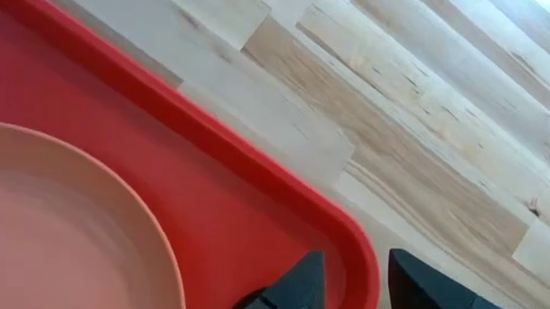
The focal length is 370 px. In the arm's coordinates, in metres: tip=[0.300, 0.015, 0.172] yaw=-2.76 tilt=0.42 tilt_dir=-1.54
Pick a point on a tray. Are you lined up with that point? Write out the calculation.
Tray: pixel (40, 78)
Spot straight below the gripper: (301, 233)
Offset right in the picture: about -0.185 m
Offset up in the picture: about 0.110 m
Picture right, in the arm's axes = (cos(yaw), sin(yaw)) = (cos(-2.76), sin(-2.76)) = (-0.928, -0.372)
Picture up, in the arm's axes = (-sin(yaw), cos(yaw)) = (0.372, -0.928)
Move = offset right * picture right + offset up * picture up = -0.185 * (-0.928, -0.372) + 0.110 * (0.372, -0.928) = (0.213, -0.033) m
New position = tip + move = (0.300, 0.015) + (0.213, -0.033) = (0.513, -0.018) m
Distance to move = sqrt(0.213^2 + (-0.033)^2) = 0.216 m
Lined up (within 0.02 m)? 0.216 >= 0.02, so no
